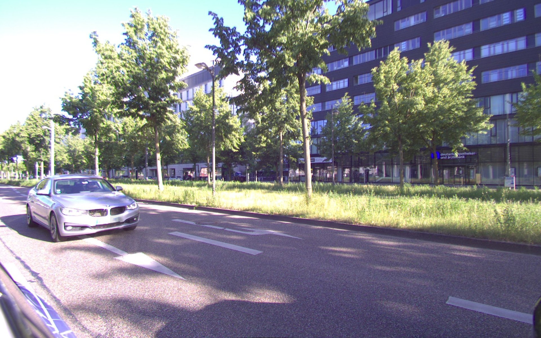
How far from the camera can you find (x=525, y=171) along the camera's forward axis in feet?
107

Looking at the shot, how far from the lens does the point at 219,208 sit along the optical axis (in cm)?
1081

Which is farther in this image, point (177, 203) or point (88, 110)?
point (88, 110)

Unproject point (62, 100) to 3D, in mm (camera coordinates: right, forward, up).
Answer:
(-15247, 21039, 4882)

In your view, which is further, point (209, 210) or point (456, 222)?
point (209, 210)

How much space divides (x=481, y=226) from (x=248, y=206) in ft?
21.8

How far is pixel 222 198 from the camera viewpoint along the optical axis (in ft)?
41.2

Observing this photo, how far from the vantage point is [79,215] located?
6449 millimetres

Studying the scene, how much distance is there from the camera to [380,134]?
1962 cm

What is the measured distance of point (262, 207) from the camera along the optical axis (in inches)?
379

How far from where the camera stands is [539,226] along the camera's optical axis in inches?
216

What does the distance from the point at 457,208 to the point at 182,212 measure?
8.95 m

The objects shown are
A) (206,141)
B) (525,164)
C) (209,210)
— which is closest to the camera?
(209,210)

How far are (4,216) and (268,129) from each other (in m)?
18.7

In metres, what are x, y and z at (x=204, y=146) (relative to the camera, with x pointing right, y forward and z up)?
(-6.75, 30.85, 2.30)

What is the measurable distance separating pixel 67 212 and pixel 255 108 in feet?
24.1

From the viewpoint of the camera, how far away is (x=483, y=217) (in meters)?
6.60

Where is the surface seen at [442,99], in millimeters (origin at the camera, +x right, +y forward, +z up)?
(14698, 23446, 5602)

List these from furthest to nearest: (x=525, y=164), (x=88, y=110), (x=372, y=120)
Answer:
(x=525, y=164) > (x=88, y=110) > (x=372, y=120)

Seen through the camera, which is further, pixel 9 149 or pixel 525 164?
pixel 9 149

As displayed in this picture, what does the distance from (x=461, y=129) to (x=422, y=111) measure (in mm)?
9245

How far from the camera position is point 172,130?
3679 cm

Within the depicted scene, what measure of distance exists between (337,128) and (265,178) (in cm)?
4044
